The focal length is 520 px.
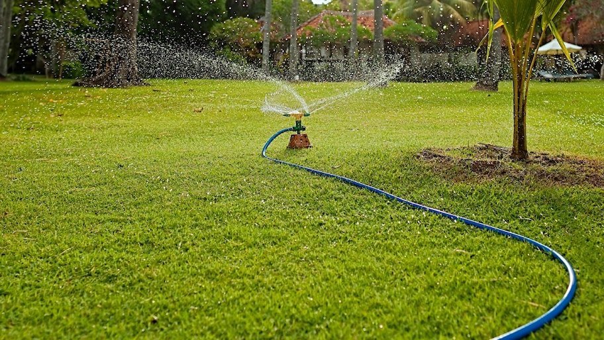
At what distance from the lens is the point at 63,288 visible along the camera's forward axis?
2.20m

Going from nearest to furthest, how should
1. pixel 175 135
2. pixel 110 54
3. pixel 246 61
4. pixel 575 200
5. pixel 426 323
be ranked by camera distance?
1. pixel 426 323
2. pixel 575 200
3. pixel 175 135
4. pixel 110 54
5. pixel 246 61

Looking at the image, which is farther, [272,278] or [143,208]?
[143,208]

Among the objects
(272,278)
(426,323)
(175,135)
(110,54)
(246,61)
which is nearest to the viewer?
(426,323)

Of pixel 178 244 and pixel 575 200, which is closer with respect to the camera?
pixel 178 244

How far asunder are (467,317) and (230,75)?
17117mm

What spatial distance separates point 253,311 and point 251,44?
1927cm

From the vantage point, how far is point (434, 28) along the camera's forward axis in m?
27.6

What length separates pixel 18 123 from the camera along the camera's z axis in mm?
7500

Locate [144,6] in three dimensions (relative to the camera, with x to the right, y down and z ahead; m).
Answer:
(-6.46, -6.69, 21.22)

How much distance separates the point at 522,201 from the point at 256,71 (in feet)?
58.2

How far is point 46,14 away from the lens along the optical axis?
16078 millimetres

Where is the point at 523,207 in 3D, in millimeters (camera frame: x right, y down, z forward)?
(1360, 228, 3170)

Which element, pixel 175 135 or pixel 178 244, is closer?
pixel 178 244

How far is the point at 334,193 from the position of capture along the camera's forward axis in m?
3.55

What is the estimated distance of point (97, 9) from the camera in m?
20.2

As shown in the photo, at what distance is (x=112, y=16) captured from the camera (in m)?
20.6

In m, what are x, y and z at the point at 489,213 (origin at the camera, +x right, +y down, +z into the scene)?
(1.12, 0.26, 3.10)

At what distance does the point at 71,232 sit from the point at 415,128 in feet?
16.4

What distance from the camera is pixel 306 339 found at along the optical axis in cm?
180

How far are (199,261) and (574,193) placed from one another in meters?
2.45

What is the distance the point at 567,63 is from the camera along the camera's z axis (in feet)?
75.6

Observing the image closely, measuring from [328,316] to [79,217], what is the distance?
1861 millimetres
